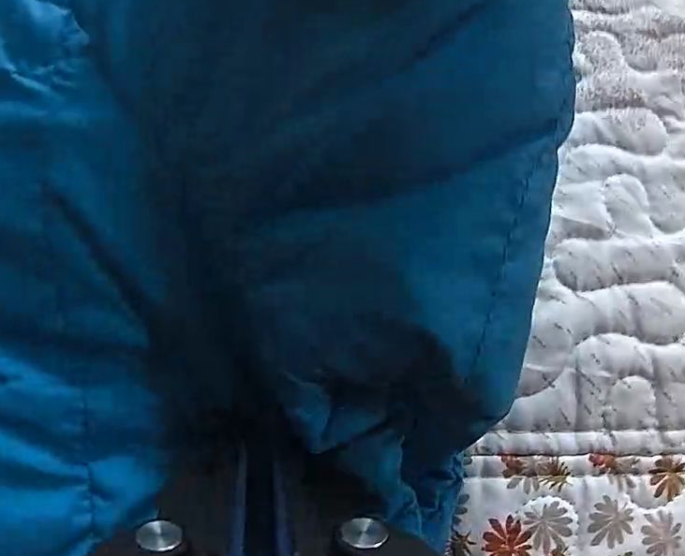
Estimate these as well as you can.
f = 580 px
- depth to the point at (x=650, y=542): 13.0cm
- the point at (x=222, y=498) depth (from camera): 8.6cm
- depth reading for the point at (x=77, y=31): 11.5cm
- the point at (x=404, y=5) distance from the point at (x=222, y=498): 8.5cm
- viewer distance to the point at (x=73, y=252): 11.0cm
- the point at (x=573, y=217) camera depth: 16.8cm
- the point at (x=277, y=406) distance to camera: 10.5cm
